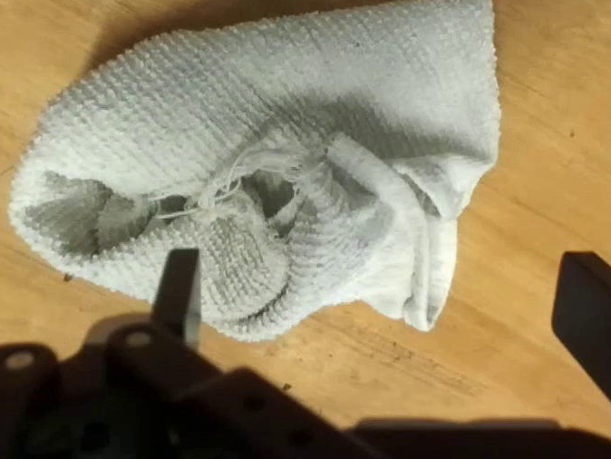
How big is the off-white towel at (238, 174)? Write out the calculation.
Physical size ≈ 21.2 cm
Edges: (12, 190), (495, 157)
Apparent size = sqrt((495 - 12)^2 + (190 - 157)^2) = 484 px
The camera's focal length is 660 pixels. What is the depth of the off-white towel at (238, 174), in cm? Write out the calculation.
Distance = focal length * physical size / apparent size = 660 * 21.2 / 484 = 28.9 cm
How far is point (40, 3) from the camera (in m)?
0.321
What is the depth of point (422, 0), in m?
0.282
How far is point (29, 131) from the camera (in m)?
0.357
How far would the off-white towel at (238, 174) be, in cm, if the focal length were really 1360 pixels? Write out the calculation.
Distance = focal length * physical size / apparent size = 1360 * 21.2 / 484 = 59.6 cm
